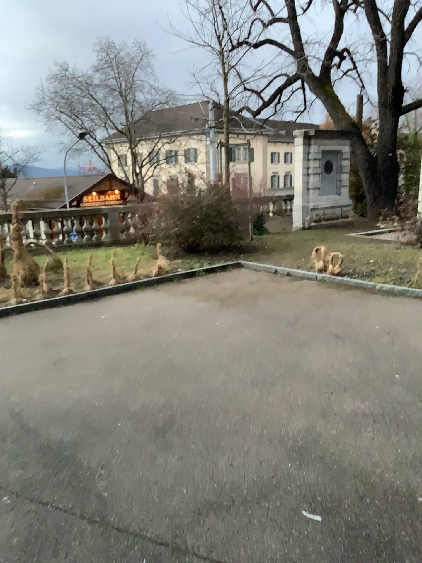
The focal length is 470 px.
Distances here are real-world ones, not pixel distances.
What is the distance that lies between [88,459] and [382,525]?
1.55 m

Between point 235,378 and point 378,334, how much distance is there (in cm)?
164

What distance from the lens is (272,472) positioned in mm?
2453

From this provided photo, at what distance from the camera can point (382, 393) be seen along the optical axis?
10.8ft

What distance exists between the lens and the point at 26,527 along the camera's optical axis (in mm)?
2117

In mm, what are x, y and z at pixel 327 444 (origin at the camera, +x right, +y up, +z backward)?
(677, -974, -2699)

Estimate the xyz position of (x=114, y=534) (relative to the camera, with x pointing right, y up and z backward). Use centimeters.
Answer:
(-42, -114, -206)

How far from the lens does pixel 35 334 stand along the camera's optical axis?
16.0 feet

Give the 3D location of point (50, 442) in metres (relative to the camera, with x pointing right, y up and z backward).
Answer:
(-0.96, -1.01, -2.82)

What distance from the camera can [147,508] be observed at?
7.29ft

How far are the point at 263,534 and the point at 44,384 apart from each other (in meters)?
2.25

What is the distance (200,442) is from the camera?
277 cm

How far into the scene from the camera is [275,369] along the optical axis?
12.4ft

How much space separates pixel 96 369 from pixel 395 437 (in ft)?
7.73

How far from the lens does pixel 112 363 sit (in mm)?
4047

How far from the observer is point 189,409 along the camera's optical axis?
3.18 metres
